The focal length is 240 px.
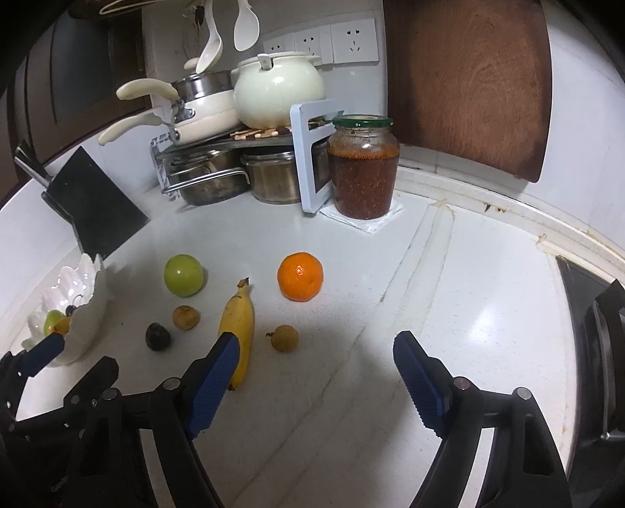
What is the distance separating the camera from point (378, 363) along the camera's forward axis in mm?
182

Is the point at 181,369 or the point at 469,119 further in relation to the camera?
the point at 469,119

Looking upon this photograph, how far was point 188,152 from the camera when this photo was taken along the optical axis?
1.218 ft

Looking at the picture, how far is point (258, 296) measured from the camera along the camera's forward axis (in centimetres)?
25.1

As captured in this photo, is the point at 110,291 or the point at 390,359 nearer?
the point at 390,359

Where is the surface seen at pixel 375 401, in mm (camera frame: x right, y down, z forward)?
(45, 100, 159)

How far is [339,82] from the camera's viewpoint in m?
0.347

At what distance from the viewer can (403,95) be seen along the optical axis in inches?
11.29

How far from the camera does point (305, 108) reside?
0.252 meters

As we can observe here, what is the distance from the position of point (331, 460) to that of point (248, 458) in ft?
0.197

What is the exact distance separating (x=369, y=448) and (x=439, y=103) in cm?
42.4

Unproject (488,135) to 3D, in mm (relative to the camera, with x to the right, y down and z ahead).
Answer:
(257, -198, 247)

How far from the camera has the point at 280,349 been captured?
19.1cm

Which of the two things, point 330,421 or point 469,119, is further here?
point 469,119

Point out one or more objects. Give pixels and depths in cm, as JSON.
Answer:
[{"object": "banana", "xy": [238, 324], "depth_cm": 19.4}, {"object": "longan", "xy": [284, 338], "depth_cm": 19.0}]

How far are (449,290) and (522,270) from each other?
13.9cm

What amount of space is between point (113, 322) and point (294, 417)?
26.9cm

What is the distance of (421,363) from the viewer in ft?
0.269
